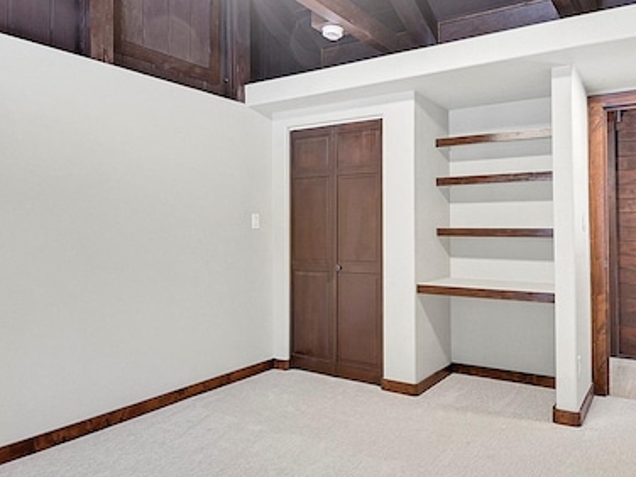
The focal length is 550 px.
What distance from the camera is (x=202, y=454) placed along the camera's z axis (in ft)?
9.62

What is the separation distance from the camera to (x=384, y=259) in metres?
4.08

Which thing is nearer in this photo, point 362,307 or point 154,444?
point 154,444

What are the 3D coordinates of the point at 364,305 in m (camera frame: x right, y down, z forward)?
(0.36, 0.51, 4.24)

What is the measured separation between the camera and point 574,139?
129 inches

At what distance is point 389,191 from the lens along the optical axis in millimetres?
4035

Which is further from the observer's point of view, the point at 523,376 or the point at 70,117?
the point at 523,376

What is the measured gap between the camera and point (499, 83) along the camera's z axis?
12.0 feet

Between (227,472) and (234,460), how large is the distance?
0.13 meters

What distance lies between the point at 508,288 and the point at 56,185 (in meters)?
2.85

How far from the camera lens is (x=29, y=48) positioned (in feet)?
9.68

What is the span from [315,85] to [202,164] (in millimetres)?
988

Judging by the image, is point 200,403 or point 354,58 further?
point 354,58

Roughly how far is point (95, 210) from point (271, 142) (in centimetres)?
173

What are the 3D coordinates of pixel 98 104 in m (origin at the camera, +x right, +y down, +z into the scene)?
(-1.29, -0.80, 3.29)

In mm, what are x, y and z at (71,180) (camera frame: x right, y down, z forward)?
(-1385, -331, 3148)

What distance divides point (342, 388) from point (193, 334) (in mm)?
1148

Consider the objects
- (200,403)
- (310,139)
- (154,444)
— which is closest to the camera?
(154,444)

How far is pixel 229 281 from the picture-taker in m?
4.18

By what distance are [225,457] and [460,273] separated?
7.97 ft

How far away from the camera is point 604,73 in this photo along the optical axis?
3364 millimetres

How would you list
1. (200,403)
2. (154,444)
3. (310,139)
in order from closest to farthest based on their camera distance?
(154,444), (200,403), (310,139)

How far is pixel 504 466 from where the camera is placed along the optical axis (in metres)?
2.73
